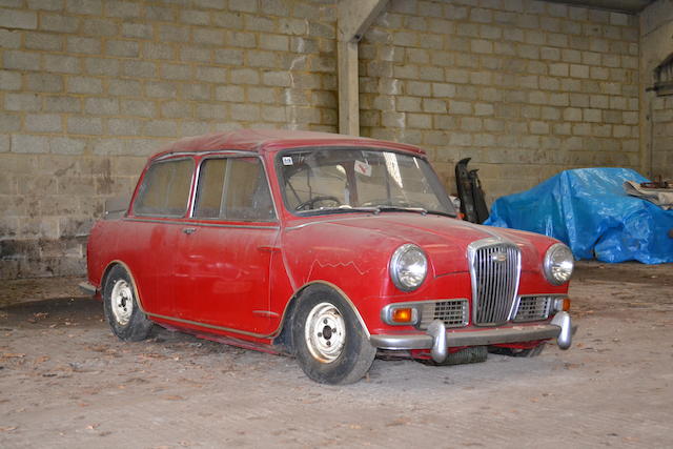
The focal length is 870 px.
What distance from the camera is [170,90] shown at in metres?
13.0

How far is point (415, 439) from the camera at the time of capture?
387 cm

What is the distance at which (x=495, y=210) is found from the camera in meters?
15.3

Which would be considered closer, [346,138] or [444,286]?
[444,286]

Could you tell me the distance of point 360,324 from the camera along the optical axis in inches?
186

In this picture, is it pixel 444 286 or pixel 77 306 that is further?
pixel 77 306

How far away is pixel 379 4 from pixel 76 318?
25.2ft

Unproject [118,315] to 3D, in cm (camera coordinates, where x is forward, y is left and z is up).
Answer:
(675, 170, -71)

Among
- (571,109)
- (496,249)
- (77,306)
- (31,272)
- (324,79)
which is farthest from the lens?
(571,109)

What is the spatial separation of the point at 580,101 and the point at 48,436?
14959 millimetres

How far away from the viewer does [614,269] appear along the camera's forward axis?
12469mm

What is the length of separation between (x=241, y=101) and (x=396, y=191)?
823 cm

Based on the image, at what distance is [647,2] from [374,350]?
1520 cm

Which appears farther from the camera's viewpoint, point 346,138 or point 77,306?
point 77,306

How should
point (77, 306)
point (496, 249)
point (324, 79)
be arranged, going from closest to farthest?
point (496, 249)
point (77, 306)
point (324, 79)

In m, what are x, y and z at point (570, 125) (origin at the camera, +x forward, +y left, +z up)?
(17.05, -4.60, 1.94)

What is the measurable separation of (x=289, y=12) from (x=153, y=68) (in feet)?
8.38

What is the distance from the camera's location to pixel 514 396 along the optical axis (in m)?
4.71

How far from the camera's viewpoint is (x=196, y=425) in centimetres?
415

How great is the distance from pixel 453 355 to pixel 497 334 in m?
0.30

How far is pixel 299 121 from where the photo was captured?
46.0ft

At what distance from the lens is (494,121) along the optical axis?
1617 cm

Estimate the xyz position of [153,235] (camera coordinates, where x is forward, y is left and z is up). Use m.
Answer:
(6.32, 1.34, -0.08)
